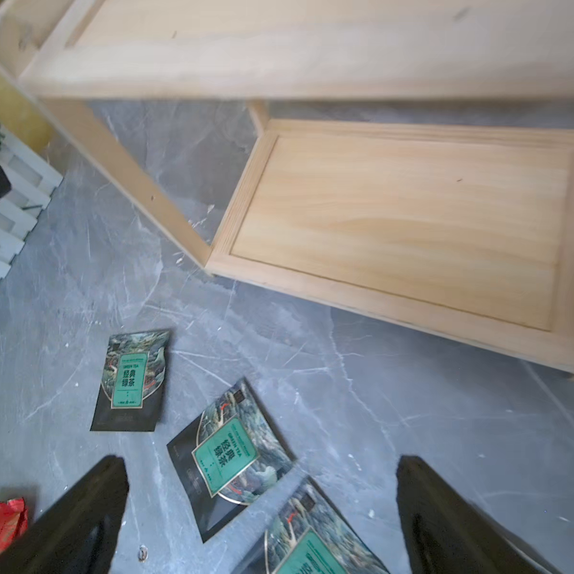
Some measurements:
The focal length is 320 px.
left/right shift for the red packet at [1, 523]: left 0.24 m
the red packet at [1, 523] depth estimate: 0.30 m
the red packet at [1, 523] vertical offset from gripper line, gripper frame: down 0.23 m
